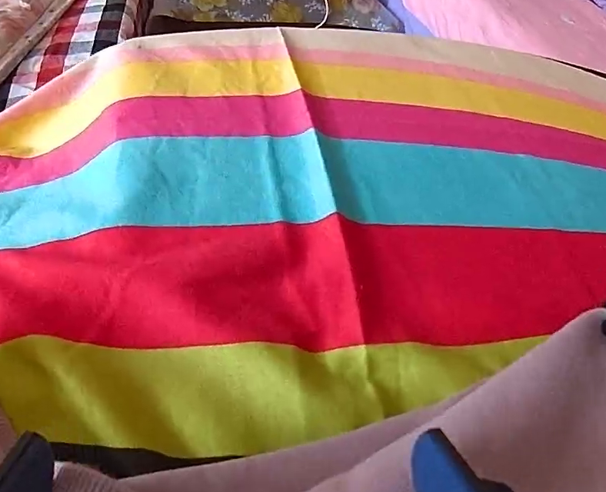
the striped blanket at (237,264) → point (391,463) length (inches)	4.1
